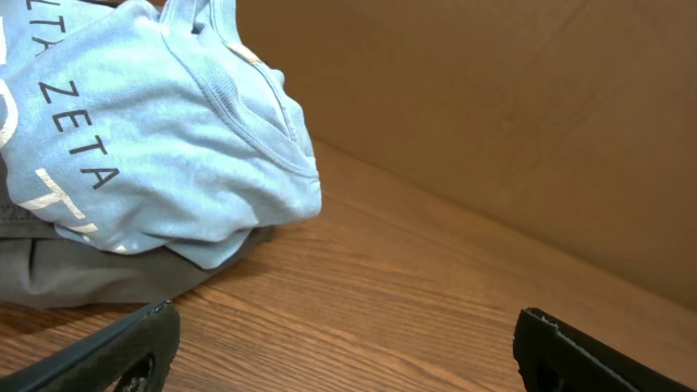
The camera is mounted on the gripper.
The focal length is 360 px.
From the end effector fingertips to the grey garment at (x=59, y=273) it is 19 centimetres.
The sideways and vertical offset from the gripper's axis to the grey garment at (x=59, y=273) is 16 centimetres left and 5 centimetres down.
